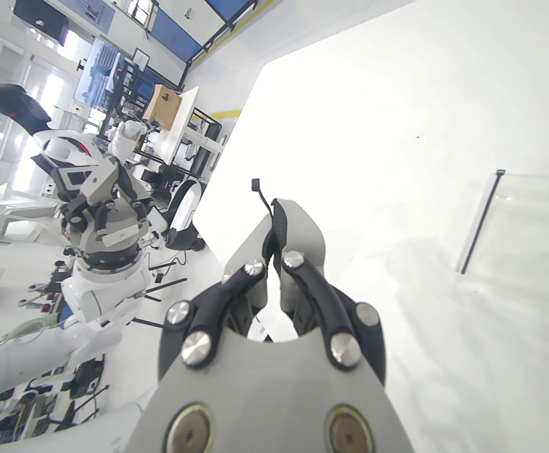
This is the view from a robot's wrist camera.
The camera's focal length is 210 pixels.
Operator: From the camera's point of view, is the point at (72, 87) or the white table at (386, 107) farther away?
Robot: point at (72, 87)
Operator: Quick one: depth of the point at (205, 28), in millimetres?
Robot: 3330
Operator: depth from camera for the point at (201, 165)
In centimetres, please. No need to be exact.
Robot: 246
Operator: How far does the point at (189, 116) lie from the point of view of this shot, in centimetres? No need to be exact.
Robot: 142
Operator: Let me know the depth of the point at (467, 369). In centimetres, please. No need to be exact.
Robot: 17
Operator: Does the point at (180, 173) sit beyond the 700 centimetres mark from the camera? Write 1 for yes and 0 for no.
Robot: 0
